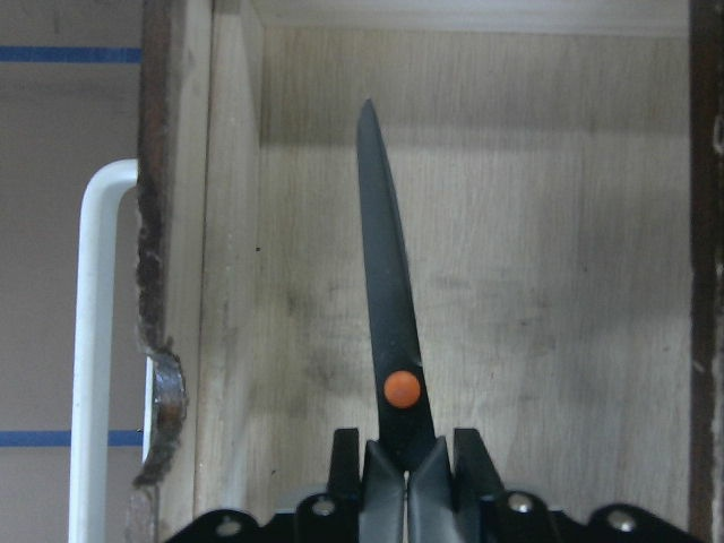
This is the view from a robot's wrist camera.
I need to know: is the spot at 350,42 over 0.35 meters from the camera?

No.

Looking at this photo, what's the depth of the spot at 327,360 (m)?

About 0.225 meters from the camera.

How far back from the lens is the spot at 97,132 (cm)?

Roughly 33.2 centimeters from the viewpoint.

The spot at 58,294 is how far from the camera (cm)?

Its depth is about 33.3 centimeters.

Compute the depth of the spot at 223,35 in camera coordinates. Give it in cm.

Around 18.4 centimeters.

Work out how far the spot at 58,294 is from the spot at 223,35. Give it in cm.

approx 23.1 centimeters

